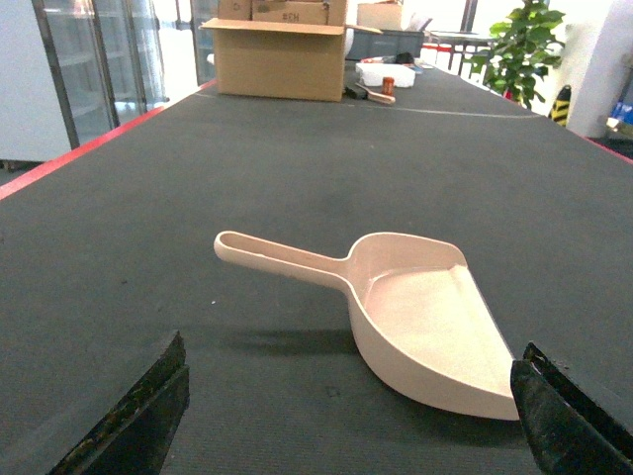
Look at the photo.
From where the picture was taken, the point at (306, 374) is about 35.9 centimeters away.
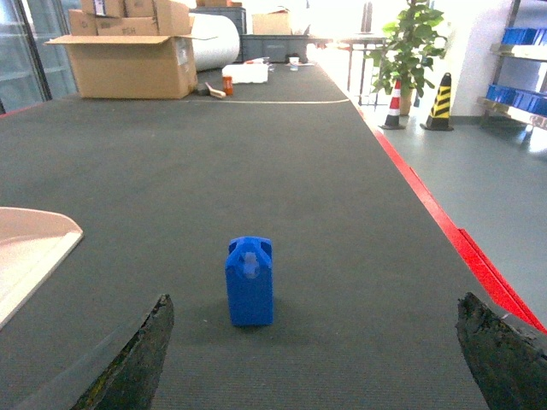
From where the picture was taken, the point at (104, 230) is about 54.5 centimeters away.
